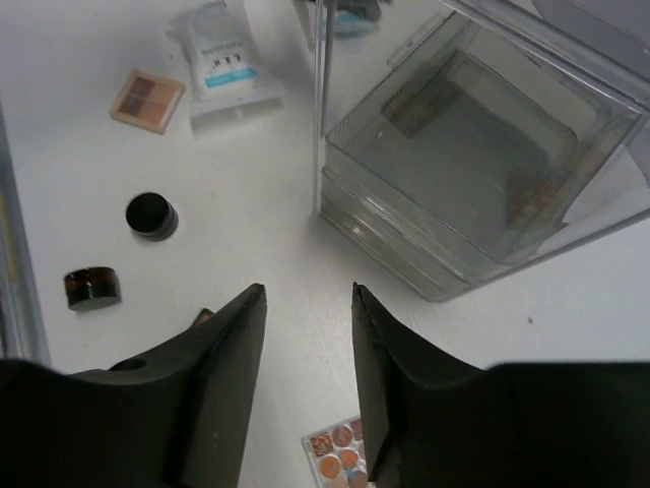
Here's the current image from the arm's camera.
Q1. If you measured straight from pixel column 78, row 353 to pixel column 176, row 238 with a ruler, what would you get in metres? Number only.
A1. 0.151

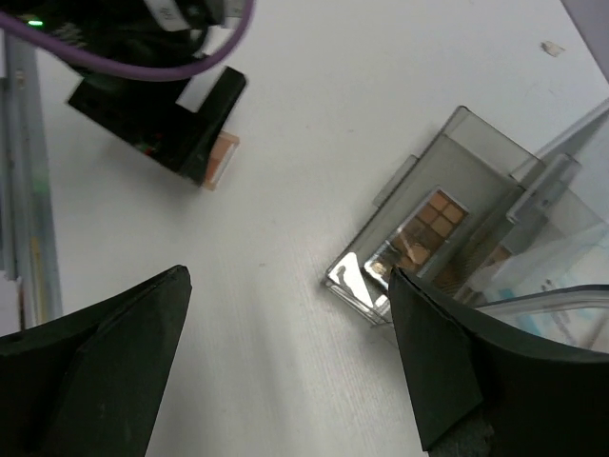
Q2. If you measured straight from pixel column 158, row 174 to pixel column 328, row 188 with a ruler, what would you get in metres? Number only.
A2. 0.192

